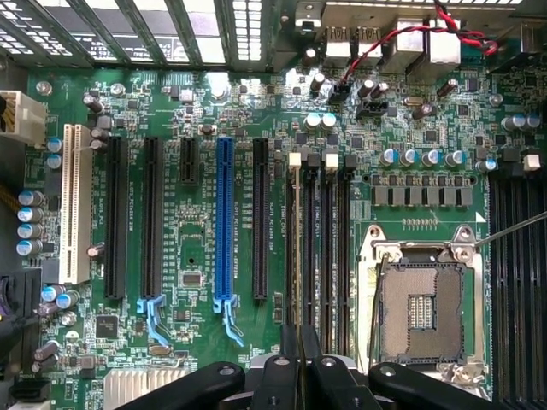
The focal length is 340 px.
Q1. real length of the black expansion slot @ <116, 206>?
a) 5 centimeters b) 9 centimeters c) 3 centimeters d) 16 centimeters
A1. b)

